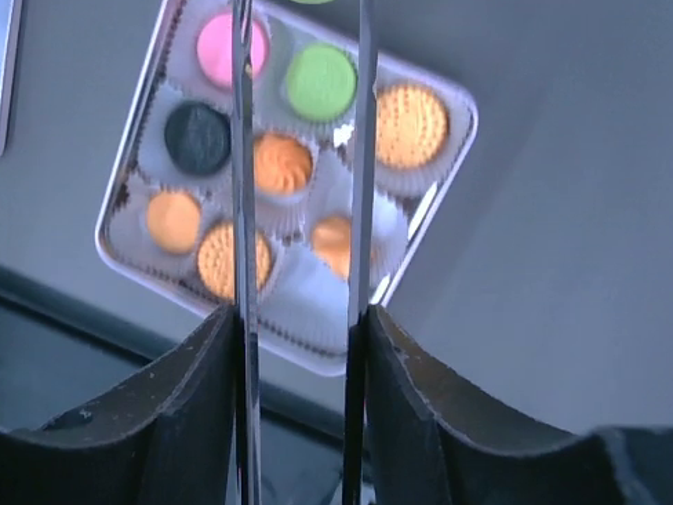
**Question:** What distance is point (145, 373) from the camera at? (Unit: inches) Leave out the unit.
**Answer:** 3.7

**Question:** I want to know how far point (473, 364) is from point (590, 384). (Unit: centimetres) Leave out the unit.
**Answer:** 7.6

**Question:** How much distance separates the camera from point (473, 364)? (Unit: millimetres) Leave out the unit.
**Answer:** 374

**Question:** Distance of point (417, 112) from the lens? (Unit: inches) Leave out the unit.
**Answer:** 12.3

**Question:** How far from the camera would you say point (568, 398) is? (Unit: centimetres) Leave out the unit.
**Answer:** 37.0

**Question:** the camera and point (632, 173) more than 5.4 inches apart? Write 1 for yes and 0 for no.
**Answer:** 1

